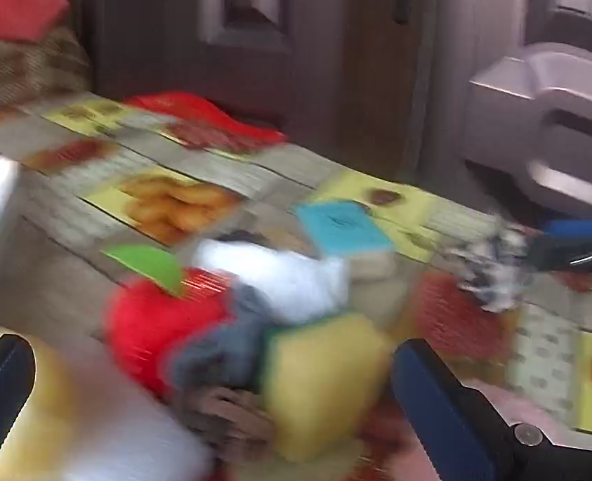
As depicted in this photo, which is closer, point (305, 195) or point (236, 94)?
point (305, 195)

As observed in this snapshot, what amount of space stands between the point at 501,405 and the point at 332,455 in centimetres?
10.4

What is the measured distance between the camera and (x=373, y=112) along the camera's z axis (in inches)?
21.92

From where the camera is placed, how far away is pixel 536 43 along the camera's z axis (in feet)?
1.681

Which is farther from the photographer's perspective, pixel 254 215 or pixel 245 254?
pixel 254 215

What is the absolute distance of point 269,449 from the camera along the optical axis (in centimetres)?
16.3

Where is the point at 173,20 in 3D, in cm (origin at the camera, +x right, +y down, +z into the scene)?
(-24.9, -48.1, 82.6)

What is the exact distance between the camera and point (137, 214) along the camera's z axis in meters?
0.337

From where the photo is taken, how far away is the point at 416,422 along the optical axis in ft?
0.319

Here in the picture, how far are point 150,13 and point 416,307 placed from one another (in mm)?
831

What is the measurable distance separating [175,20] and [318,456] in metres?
0.904

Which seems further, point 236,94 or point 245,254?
point 236,94

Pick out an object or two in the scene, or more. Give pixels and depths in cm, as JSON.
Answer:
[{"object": "red apple-shaped plush", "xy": [162, 327], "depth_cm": 17.1}, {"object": "white cloth", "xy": [280, 274], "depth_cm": 23.1}, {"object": "yellow sponge", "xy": [326, 384], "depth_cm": 15.0}, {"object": "white foam block", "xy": [141, 460], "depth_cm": 13.8}]

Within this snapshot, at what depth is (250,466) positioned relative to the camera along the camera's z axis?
16.6cm

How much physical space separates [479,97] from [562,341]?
1.449 feet

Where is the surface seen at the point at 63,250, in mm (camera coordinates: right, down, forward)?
(-166, 8, 279)

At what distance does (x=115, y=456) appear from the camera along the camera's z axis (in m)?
0.137

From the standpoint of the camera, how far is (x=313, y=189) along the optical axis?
0.410 metres
